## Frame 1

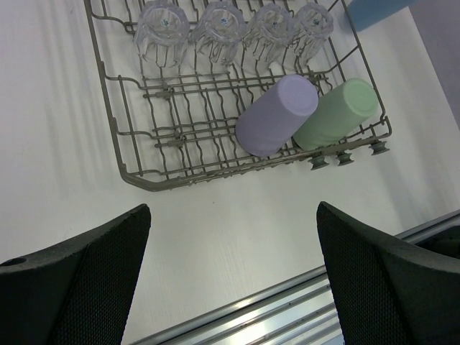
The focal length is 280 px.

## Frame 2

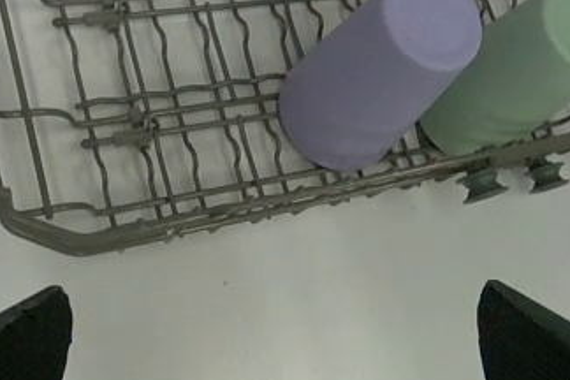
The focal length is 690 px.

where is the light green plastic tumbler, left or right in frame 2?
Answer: right
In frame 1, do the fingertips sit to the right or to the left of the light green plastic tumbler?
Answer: left
